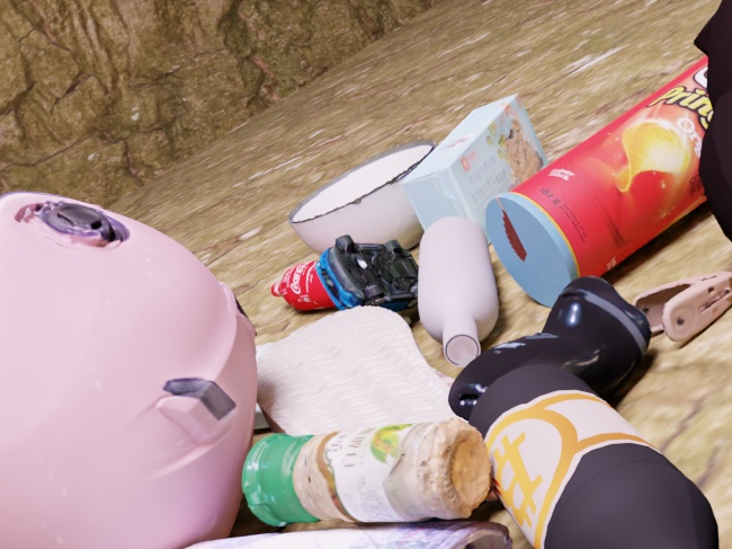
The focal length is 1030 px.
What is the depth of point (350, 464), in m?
0.41
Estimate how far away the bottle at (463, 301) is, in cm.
68.8
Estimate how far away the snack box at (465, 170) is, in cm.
89.0
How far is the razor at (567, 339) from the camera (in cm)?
50.1
